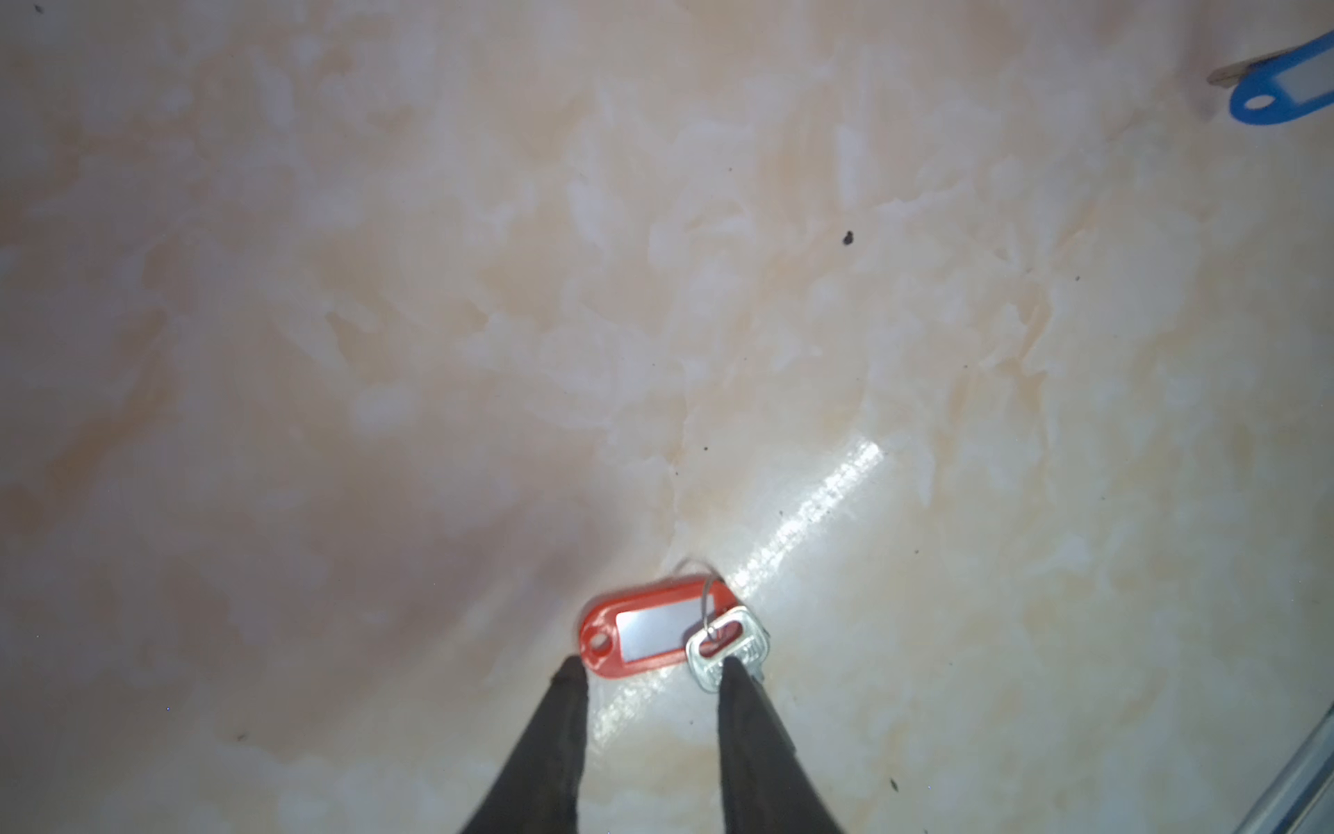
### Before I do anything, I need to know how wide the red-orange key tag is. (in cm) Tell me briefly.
Measured across, the red-orange key tag comes to 2.4 centimetres.

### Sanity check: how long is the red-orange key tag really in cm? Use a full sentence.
The length of the red-orange key tag is about 4.9 centimetres.

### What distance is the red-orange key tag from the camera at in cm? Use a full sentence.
From the look of it, the red-orange key tag is 14.0 centimetres from the camera.

